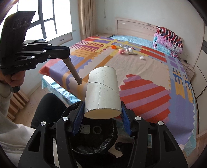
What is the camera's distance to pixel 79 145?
11.07 inches

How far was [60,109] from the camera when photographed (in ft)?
1.417

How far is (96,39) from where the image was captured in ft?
1.837

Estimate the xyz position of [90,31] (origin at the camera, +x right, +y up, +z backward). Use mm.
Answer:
(-336, 1362, -1693)

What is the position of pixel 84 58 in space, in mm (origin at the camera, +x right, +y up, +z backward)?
(-92, 128, -367)

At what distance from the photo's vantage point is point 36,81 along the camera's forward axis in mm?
1150

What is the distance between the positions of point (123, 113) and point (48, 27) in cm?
248.2

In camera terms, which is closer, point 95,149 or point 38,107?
point 95,149

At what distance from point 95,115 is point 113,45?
433 millimetres

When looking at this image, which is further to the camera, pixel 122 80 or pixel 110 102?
pixel 122 80

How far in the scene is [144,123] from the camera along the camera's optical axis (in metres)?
0.066

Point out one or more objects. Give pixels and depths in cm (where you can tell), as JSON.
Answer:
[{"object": "black-lined trash bin", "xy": [93, 139], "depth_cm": 34.4}, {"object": "wide white cardboard tube", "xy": [103, 94], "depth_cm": 10.5}, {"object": "window", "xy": [42, 19]}]

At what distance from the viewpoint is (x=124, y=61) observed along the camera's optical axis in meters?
0.337

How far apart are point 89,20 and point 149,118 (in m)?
2.170

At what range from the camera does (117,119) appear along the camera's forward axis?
225 millimetres

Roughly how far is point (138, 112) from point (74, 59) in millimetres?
357

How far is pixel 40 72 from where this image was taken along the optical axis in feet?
1.263
